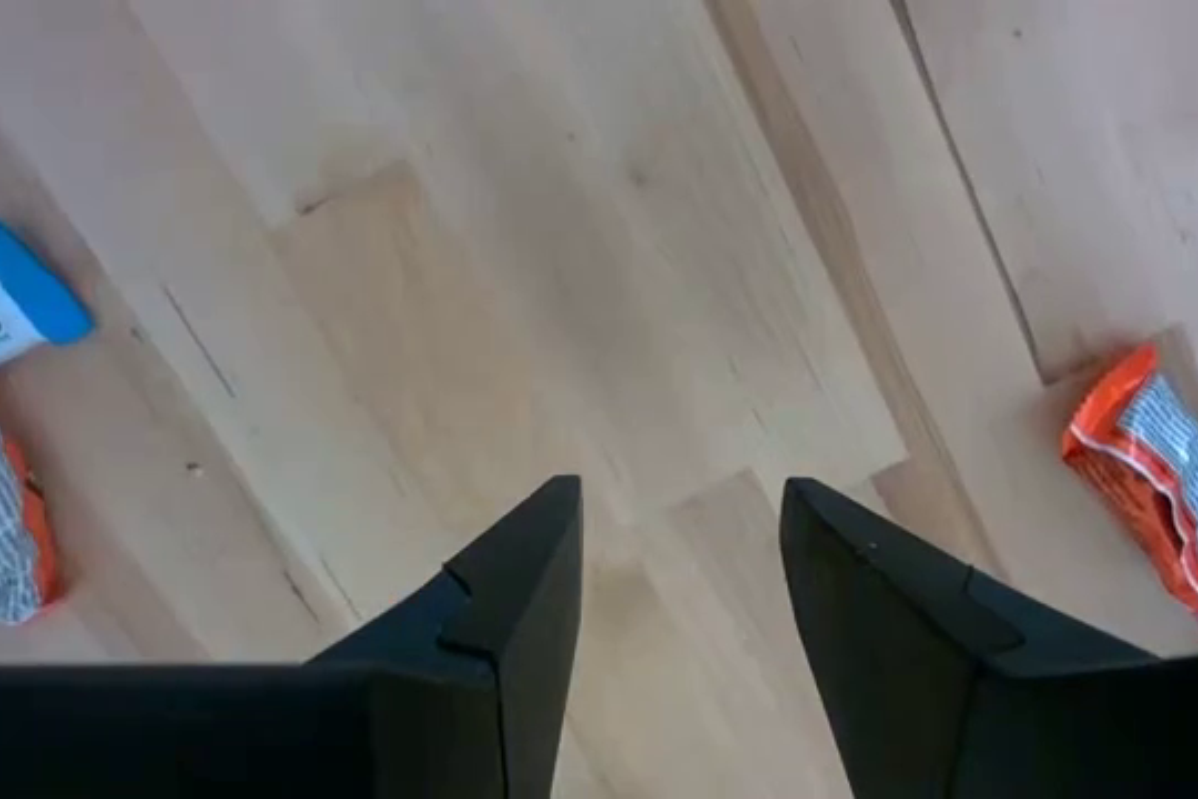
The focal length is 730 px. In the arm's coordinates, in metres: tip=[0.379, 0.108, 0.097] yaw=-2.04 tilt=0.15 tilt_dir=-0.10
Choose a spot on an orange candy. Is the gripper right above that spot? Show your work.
Orange candy: pixel (1170, 493)
Going straight down, the gripper lands at: (688, 382)
Gap right in the image ≈ 0.136 m
Gap up in the image ≈ -0.029 m
Image right, in the arm's axes = (cos(yaw), sin(yaw)) = (cos(-2.04), sin(-2.04)) = (-0.452, -0.892)
Image up, in the arm's axes = (-sin(yaw), cos(yaw)) = (0.892, -0.452)
Move = gap right × image right + gap up × image up = 0.136 × (-0.452, -0.892) + (-0.029) × (0.892, -0.452) = (-0.087, -0.108) m
Goal = tip + move = (0.379, 0.108) + (-0.087, -0.108) = (0.292, 0.000) m
Distance to move = √((-0.087)² + (-0.108)²) = 0.139 m
Lined up (within 0.02 m)? 0.139 ≥ 0.02, so no
